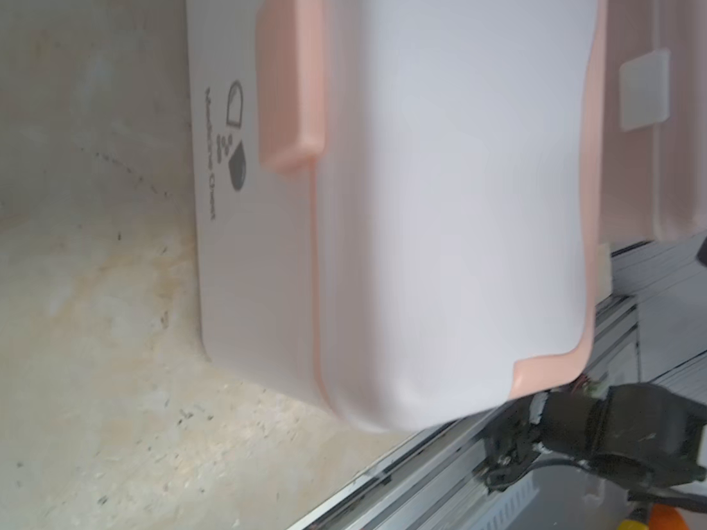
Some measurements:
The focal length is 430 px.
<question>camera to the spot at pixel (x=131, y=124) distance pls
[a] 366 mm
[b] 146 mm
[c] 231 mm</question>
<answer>[c]</answer>
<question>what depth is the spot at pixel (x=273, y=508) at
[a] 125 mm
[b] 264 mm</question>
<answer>[b]</answer>
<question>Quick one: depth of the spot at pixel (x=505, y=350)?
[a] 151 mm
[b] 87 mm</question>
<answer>[a]</answer>
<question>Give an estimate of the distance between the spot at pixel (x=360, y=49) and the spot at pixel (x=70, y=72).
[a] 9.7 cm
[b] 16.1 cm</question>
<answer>[b]</answer>
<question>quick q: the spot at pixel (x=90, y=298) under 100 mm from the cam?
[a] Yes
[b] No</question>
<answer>[b]</answer>
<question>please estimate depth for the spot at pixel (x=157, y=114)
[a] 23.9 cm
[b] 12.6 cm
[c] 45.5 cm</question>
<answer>[a]</answer>
